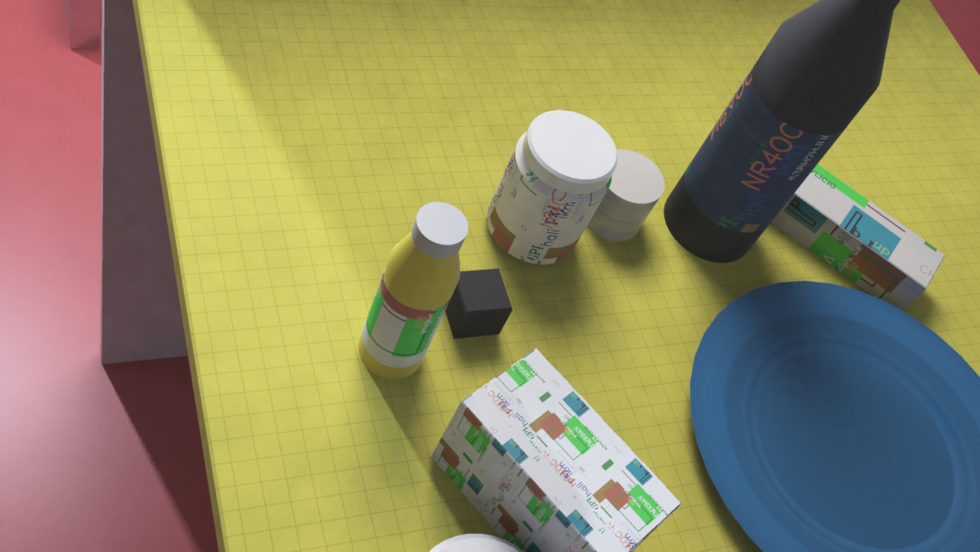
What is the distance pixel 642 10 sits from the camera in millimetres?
1011

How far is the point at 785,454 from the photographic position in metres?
0.764

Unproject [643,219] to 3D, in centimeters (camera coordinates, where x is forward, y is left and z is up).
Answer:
(82.8, -11.5, 4.2)

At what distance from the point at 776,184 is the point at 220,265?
388mm

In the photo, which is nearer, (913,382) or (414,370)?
(414,370)

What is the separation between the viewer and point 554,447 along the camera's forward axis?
2.077 feet

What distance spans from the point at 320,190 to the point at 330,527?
0.252 meters

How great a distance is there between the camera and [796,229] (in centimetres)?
88.7

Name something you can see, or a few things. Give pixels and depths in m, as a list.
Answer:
- cylinder [628,197]: 0.802 m
- box [549,466]: 0.625 m

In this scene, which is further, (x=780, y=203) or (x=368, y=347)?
(x=780, y=203)

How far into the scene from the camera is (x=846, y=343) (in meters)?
0.836

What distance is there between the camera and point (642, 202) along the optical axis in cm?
80.3

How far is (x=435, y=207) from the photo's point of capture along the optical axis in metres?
0.623

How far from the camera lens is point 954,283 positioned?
919mm

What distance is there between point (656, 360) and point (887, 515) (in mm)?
188

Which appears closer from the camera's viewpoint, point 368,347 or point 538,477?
point 538,477

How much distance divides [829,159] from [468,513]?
490 mm

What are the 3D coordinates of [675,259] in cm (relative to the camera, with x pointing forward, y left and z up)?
(84.5, -14.2, 1.3)
